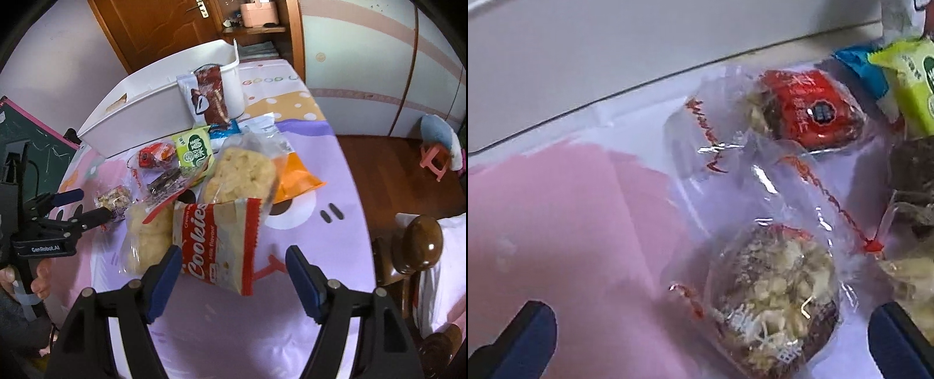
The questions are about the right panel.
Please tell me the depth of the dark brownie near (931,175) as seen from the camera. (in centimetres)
approx. 13.9 cm

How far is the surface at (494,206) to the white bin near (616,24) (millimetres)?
approx. 100 mm

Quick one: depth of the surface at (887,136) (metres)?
approx. 0.179 m

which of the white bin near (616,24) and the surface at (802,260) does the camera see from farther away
the white bin near (616,24)

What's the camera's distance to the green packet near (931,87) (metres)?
approx. 0.158 m

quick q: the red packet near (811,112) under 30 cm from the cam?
yes

